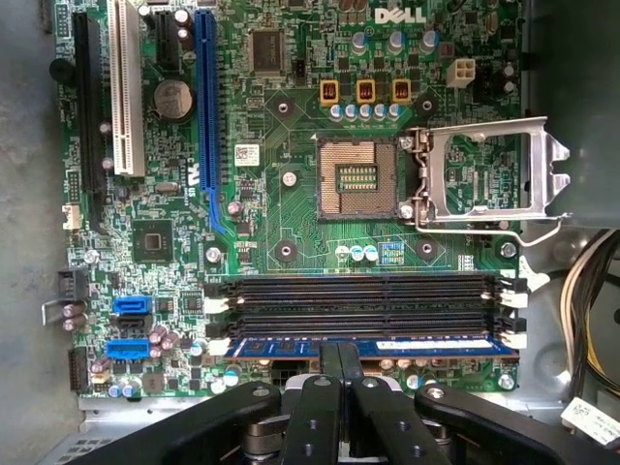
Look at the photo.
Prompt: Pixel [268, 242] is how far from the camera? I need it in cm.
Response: Estimated at 20.6 centimeters.

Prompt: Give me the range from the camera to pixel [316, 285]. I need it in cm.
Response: Maybe 20.1 centimeters.

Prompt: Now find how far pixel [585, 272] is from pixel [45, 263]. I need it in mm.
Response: It's about 283 millimeters.

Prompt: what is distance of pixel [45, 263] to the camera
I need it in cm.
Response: Maybe 19.5 centimeters.

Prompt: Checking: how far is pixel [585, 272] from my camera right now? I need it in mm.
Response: The depth is 201 millimeters.

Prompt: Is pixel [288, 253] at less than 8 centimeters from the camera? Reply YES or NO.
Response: NO.

